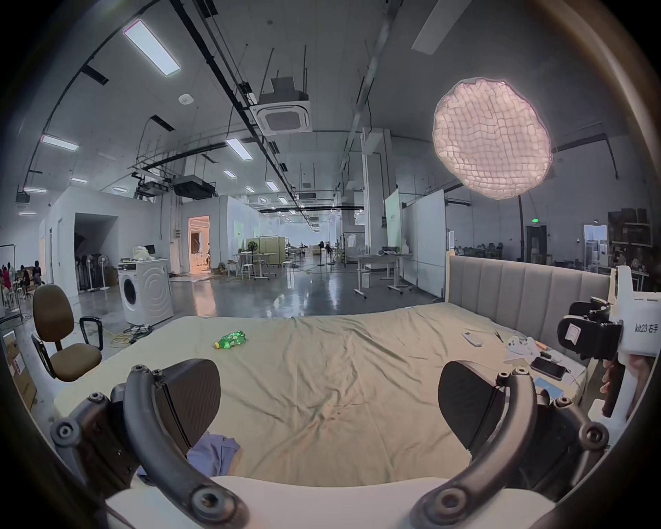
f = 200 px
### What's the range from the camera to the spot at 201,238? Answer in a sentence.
Its depth is about 21.3 feet.

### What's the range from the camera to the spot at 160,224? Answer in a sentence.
Its depth is about 17.7 feet.

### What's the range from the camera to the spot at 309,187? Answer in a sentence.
Its depth is about 25.3 feet.

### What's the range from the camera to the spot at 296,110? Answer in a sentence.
Its depth is about 8.7 feet.

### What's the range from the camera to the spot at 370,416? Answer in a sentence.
Its depth is about 1.4 feet.

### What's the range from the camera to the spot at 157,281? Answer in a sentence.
Its depth is about 6.4 feet.

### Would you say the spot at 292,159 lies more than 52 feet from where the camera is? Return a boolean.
False

